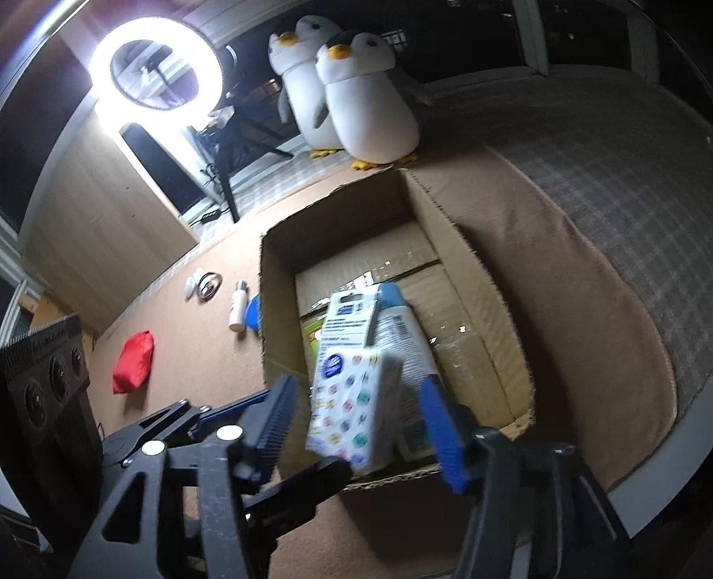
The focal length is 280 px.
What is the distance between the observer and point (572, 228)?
218 mm

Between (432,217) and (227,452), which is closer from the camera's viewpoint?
(227,452)

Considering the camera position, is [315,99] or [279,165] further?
[279,165]

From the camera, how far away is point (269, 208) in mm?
444

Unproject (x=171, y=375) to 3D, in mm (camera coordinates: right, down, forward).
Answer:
(-291, 105, 350)

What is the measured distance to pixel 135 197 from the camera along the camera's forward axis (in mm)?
396

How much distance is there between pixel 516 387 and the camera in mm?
154

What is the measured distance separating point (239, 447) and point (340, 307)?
6.97 inches

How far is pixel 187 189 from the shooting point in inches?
21.65

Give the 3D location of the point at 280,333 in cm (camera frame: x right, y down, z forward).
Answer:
(-7.1, 2.3, 24.4)

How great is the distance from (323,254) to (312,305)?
6.8cm

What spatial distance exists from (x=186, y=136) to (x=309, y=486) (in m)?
0.65

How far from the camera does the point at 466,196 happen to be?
11.42 inches

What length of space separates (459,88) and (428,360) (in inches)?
25.18

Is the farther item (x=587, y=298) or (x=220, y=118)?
(x=220, y=118)

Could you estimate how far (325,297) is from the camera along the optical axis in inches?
11.41

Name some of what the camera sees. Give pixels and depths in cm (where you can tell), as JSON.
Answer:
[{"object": "ring light", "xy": [156, 67]}, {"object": "checked cloth", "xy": [624, 201]}, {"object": "red pouch", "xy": [134, 361], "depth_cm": 35.4}]

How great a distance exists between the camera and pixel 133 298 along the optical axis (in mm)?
561
